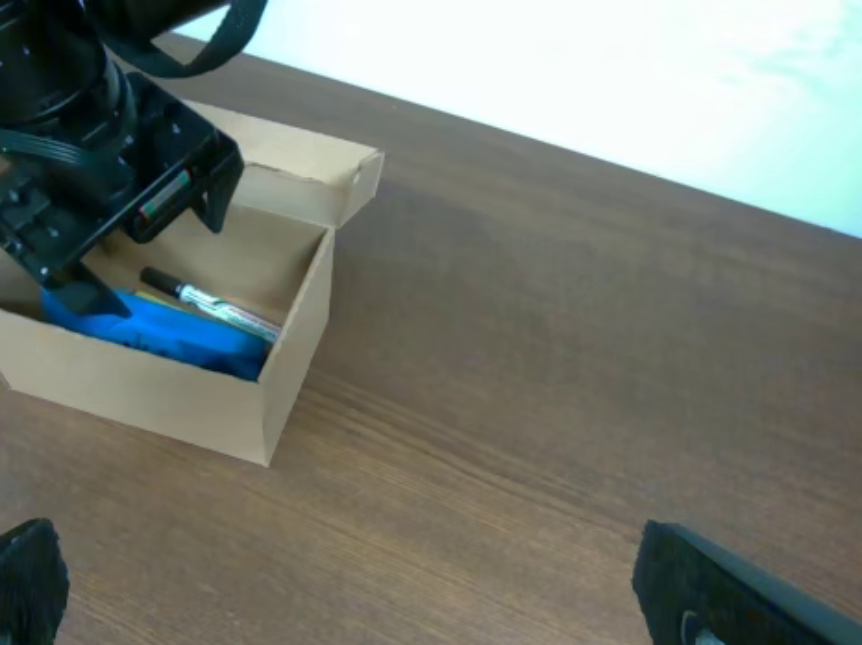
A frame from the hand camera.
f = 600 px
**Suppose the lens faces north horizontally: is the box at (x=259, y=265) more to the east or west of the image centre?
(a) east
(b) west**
(b)

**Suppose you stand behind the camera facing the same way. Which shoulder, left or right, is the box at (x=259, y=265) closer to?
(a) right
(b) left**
(b)

